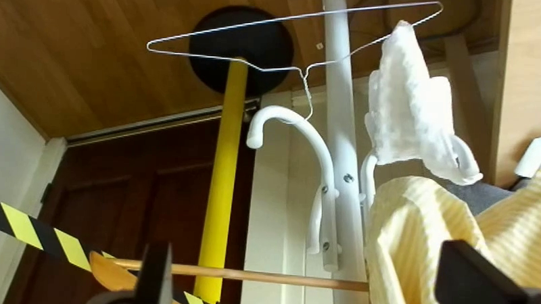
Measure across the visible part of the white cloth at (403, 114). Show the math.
True span ~ 11.3 cm
Endpoints: (366, 128), (451, 97)
Span in the image = sqrt((451 - 366)**2 + (128 - 97)**2) = 90 px
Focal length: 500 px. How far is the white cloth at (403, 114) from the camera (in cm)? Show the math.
Distance = focal length * true span / span in the image = 500 * 11.3 / 90 = 62.8 cm
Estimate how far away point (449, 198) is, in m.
0.50
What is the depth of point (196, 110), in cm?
189.3
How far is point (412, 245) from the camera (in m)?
0.45
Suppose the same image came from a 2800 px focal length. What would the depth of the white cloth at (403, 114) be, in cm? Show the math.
Distance = focal length * true span / span in the image = 2800 * 11.3 / 90 = 351.6 cm
